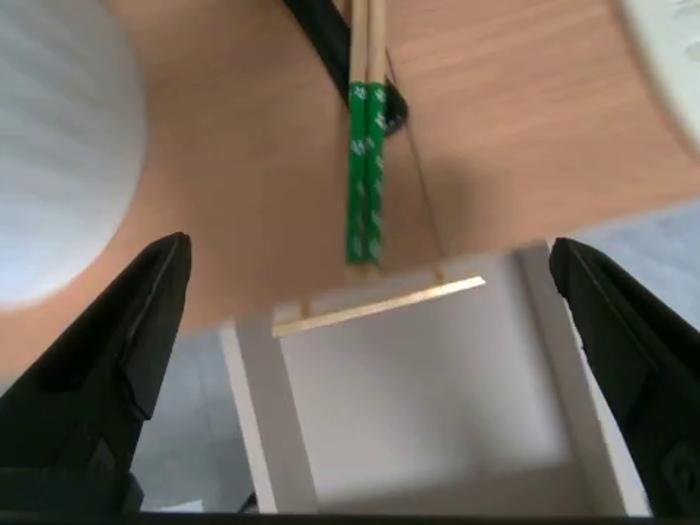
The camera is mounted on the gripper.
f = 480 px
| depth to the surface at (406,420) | 23.7in |
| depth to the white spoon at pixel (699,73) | 7.7in |
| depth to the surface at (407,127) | 8.4in |
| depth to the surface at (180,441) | 39.8in |
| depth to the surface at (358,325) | 24.3in |
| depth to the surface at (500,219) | 8.1in |
